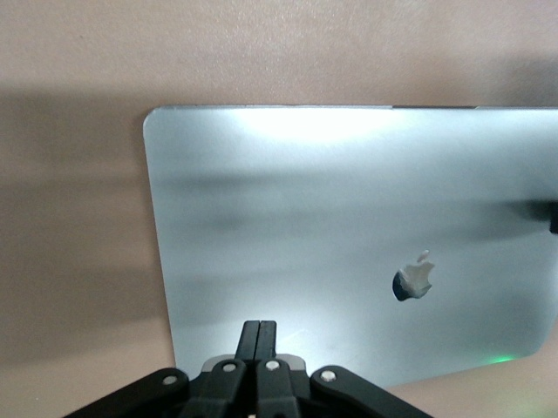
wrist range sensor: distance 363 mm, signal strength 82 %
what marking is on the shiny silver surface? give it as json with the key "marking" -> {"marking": "apple logo"}
Depth of the lid at (x=349, y=218) from the viewer? A rough figure will do. -> 21cm
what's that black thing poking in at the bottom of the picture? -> a robot gripper
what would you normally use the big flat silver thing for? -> computing, like typing and browsing
Work out how far the apple logo at (x=412, y=278) is from the camera's viewpoint. A rough figure will do. -> 24cm
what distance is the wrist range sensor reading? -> the wrist range sensor reads 363 mm.
